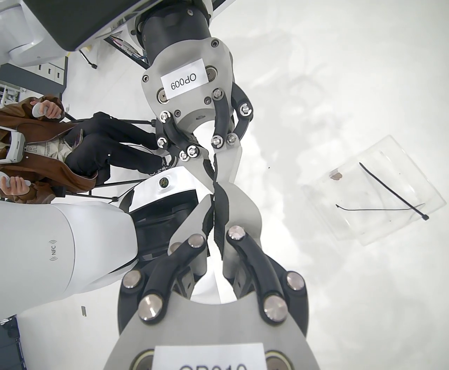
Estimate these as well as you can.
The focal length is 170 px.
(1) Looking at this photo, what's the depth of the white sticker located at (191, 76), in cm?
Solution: 12.1 cm.
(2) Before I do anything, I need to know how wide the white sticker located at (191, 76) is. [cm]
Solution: I'd estimate 1.8 cm.
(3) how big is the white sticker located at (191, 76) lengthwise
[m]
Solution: 0.034 m.
